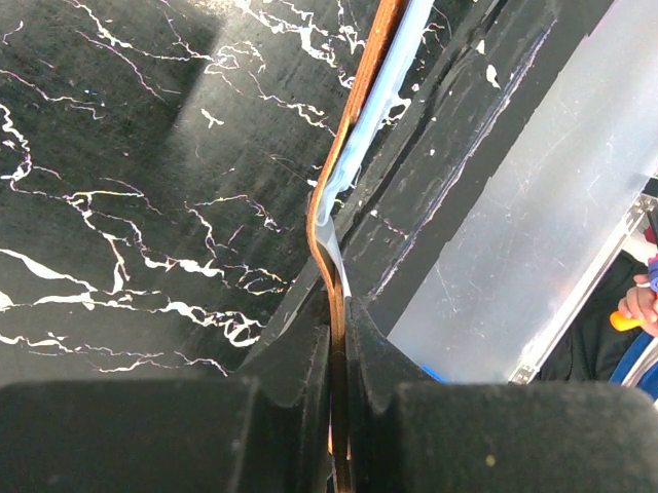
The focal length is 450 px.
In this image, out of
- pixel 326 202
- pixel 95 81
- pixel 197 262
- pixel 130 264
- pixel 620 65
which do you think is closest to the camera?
pixel 326 202

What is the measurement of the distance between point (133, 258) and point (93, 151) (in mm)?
71

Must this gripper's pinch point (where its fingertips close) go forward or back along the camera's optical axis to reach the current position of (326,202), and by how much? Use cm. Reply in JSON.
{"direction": "back", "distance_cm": 4.0}

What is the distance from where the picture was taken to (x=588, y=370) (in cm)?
95.0

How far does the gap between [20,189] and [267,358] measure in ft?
0.714

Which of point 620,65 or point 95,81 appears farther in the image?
point 620,65

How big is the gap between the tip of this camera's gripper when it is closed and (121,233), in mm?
184

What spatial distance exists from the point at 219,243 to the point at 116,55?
0.433 ft

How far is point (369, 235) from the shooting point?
404mm

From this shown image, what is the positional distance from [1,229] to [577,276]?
750mm

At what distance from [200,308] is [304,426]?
0.296 metres

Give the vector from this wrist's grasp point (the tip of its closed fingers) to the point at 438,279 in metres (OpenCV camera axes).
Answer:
(0.119, 0.018, 0.339)

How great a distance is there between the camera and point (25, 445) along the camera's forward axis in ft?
0.102

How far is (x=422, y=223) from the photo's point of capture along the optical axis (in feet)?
1.409

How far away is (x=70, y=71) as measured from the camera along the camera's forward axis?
0.746 feet

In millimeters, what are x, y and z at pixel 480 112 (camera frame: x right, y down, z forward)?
(143, -127, 415)

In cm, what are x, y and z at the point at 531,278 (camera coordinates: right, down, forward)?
(28.7, 4.6, 61.8)

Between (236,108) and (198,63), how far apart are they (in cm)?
3.5

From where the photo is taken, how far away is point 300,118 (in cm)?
31.1

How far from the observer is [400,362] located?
8.6 centimetres

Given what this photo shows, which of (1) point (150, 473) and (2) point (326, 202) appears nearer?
(1) point (150, 473)

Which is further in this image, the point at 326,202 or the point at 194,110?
the point at 194,110

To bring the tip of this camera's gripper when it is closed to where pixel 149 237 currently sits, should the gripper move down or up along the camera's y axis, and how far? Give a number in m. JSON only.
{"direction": "up", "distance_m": 0.025}

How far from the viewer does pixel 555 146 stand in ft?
1.669

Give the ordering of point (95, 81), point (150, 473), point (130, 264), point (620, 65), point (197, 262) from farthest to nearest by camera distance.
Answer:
1. point (620, 65)
2. point (197, 262)
3. point (130, 264)
4. point (95, 81)
5. point (150, 473)

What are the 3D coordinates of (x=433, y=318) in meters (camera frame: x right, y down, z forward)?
(0.122, 0.085, 0.515)

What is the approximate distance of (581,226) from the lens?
2.098ft
